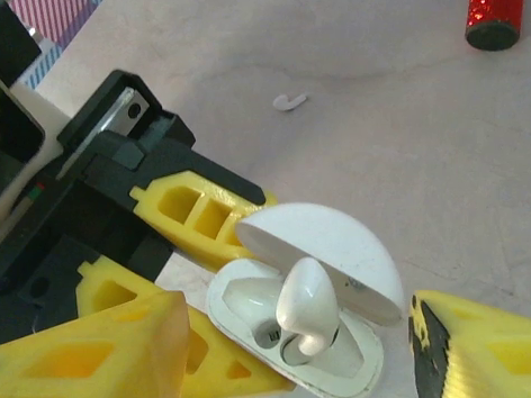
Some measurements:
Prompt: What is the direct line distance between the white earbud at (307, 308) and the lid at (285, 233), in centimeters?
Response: 2

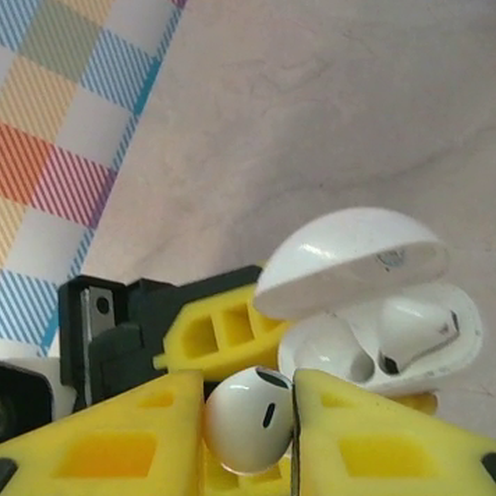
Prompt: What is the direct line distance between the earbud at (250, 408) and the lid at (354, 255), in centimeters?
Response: 5

